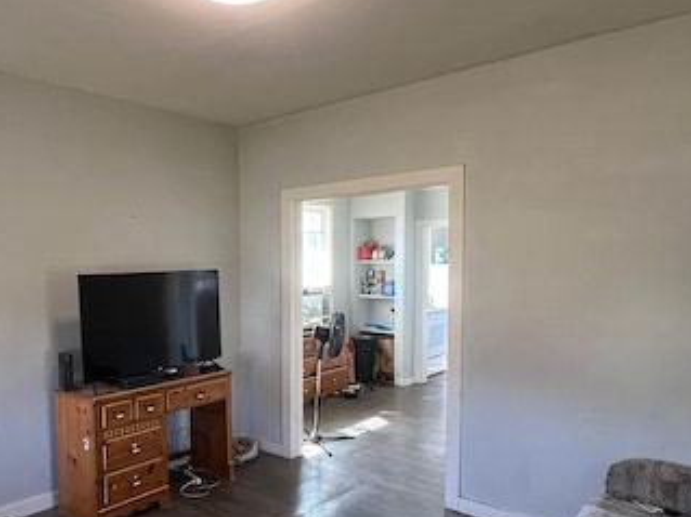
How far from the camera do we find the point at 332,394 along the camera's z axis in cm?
672

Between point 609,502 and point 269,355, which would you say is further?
point 269,355

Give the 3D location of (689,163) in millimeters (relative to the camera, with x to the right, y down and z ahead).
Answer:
(1510, -409, 3018)

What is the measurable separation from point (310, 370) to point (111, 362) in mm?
3303

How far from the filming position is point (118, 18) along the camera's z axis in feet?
8.20

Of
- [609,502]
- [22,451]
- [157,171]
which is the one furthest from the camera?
[157,171]

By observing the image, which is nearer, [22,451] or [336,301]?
[22,451]

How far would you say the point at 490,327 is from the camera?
354cm

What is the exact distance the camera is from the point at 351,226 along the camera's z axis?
783 centimetres

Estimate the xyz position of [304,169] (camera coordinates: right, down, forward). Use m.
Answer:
(-0.35, -0.64, 4.32)

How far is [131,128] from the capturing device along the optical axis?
383 cm

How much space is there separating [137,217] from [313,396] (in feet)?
11.0

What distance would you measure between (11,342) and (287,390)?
2.13 meters

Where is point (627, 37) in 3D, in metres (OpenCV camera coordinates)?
(1.29, -1.03, 3.16)

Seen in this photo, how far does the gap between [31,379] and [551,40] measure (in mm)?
3434

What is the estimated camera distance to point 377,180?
394 cm

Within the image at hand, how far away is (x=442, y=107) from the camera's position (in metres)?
3.69

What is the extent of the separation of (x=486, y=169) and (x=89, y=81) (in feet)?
7.90

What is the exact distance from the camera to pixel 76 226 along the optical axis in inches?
136

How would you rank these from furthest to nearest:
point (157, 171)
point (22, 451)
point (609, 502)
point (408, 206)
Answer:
point (408, 206), point (157, 171), point (22, 451), point (609, 502)

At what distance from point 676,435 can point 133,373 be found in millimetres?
2914

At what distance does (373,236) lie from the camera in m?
8.03
